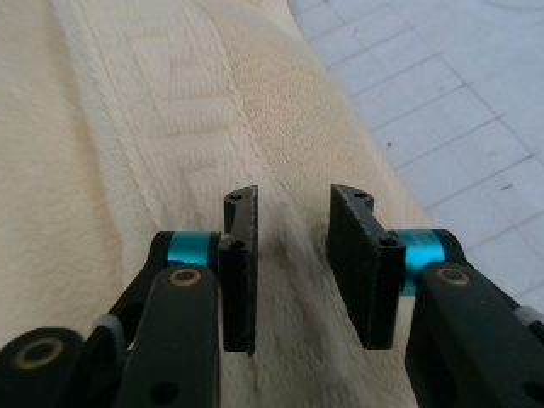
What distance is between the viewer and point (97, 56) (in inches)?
6.35

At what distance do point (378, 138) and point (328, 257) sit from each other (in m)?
0.07

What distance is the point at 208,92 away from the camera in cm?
15.1

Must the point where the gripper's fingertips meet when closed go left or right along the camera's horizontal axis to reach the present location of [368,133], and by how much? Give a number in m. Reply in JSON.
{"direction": "right", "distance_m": 0.035}

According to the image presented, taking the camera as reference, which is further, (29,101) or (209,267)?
(29,101)

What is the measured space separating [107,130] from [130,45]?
4.5 cm

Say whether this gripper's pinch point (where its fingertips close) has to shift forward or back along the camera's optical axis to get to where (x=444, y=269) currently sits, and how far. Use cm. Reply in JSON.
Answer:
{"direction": "back", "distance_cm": 4.2}

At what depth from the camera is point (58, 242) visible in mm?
122

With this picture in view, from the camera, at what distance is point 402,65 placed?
165 millimetres

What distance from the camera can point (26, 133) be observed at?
0.15 m

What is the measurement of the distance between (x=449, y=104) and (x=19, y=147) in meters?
0.18

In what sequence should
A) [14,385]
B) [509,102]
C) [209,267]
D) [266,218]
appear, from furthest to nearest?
[509,102]
[266,218]
[209,267]
[14,385]

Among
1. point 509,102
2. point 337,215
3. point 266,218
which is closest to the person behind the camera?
point 337,215

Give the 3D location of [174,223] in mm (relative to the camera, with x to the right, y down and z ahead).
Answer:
(-32, 6, 120)

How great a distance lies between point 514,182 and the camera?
139mm

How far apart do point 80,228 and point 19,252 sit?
0.02m

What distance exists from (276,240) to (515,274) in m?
0.08

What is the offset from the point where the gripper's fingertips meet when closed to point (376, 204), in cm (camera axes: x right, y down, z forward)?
(3.2, -0.6, 1.6)

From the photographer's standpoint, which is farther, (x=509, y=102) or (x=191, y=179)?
(x=509, y=102)

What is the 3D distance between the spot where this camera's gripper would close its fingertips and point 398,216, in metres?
0.04

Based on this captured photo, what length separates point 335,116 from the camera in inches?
5.76

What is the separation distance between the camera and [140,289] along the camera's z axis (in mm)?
71

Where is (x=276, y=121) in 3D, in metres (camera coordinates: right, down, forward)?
(0.001, -0.032, 0.142)

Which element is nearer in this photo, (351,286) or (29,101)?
(351,286)

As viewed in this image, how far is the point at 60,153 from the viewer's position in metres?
0.14

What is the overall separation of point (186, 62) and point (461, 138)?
0.387ft

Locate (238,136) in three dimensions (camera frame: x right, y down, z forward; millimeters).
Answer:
(-13, -25, 138)
